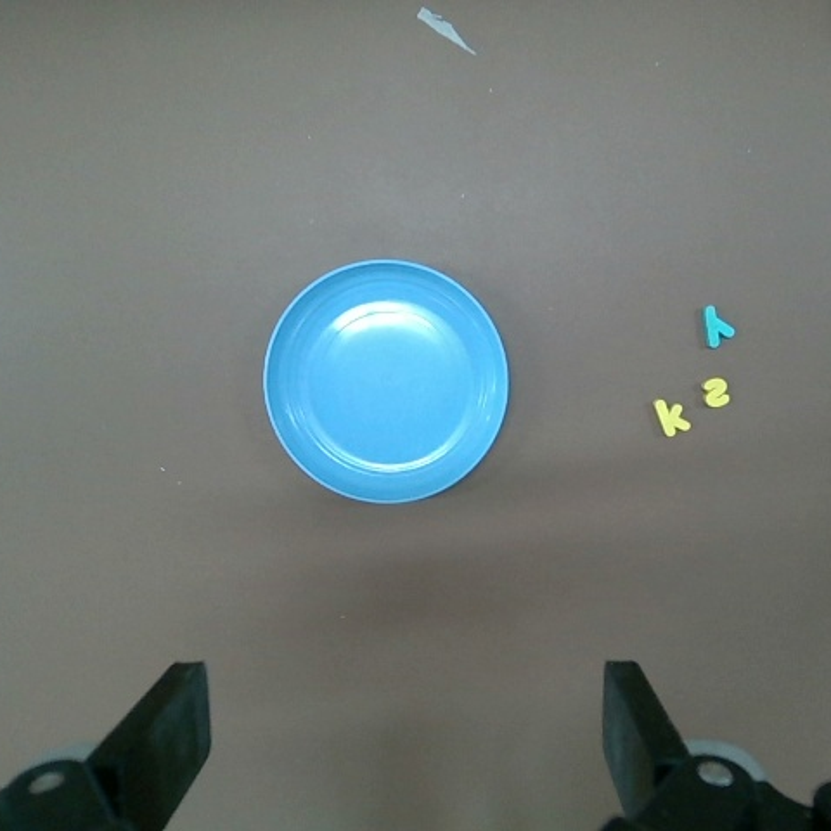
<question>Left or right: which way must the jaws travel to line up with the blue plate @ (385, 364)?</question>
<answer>Left</answer>
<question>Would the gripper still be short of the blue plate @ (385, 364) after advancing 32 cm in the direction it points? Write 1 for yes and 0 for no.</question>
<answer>1</answer>
